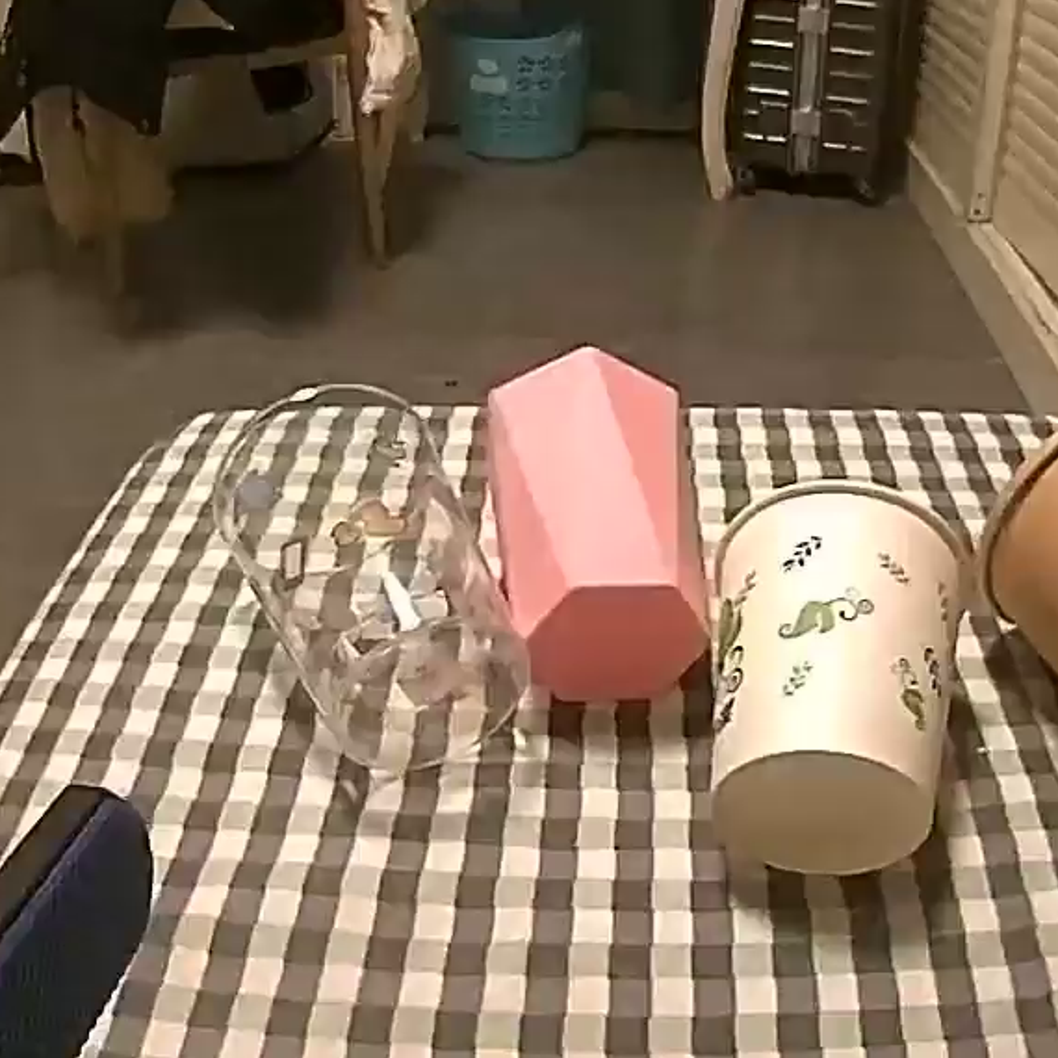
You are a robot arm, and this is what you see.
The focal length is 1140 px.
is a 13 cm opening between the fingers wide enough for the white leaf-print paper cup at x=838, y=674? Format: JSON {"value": true}
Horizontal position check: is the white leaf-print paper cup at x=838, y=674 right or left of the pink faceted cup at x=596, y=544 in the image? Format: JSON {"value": "right"}
